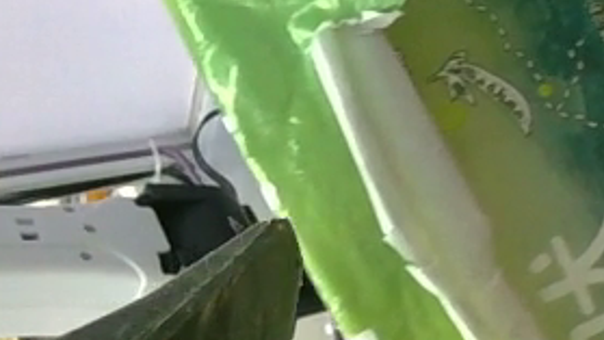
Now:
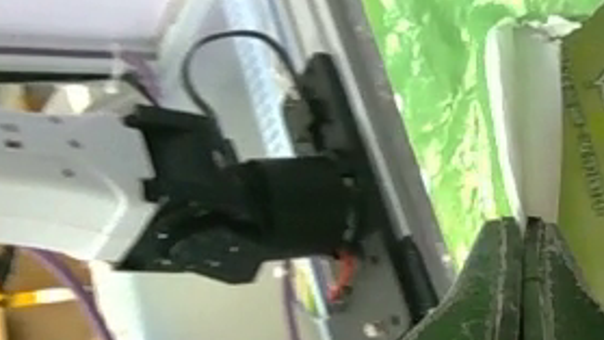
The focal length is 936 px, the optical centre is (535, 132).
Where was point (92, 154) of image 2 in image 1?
[106, 236]
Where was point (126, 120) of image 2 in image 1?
[138, 200]
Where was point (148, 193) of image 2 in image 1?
[166, 266]
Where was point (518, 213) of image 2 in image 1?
moved
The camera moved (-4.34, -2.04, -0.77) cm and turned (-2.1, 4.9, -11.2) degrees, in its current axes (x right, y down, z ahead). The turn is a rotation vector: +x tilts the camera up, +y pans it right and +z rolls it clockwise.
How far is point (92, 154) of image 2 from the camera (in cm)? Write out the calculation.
Match in image 1: (106, 236)
Lens distortion: small
With the camera's turn undone = (106, 236) rotated by (2.1, -4.9, 11.2) degrees = (-3, 109)
Shift in x = -3 − 92 = -95 px
Pixels from centre = -3 − 535 = -538 px
Depth = (focal length × move right − pixels from centre × move ahead) / shift = (936 × (-4.34) − (-538) × (-0.77)) / (-95) = (-4062.24 − 414.26) / (-95) = -4476.5 / (-95) = 47.1 cm
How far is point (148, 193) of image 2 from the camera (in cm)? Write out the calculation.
Match in image 1: (166, 266)
Lens distortion: small
With the camera's turn undone = (166, 266) rotated by (2.1, -4.9, 11.2) degrees = (55, 151)
Shift in x = 55 − 148 = -93 px
Pixels from centre = 55 − 535 = -480 px
Depth = (focal length × move right − pixels from centre × move ahead) / shift = (936 × (-4.34) − (-480) × (-0.77)) / (-93) = (-4062.24 − 369.6) / (-93) = -4431.84 / (-93) = 47.7 cm
